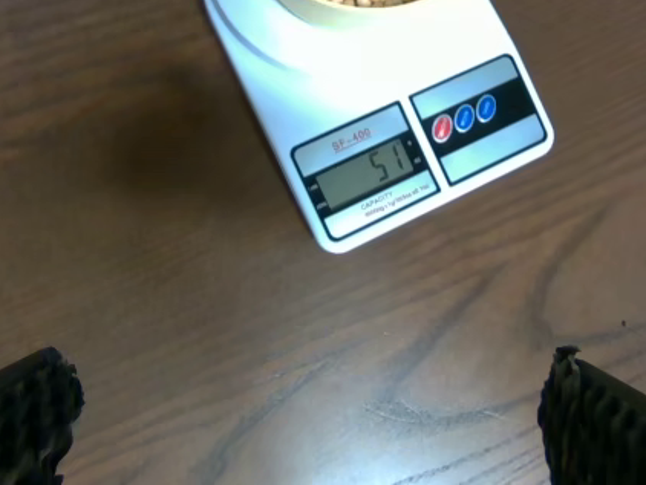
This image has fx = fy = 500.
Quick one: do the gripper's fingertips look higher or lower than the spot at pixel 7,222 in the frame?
lower
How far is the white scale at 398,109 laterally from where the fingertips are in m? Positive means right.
0.045
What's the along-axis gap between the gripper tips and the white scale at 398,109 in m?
0.199
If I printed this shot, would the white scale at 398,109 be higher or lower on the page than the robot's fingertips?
higher
